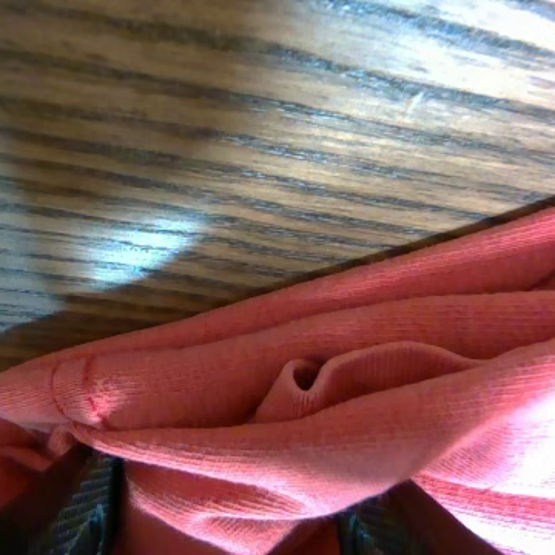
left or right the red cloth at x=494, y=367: Right
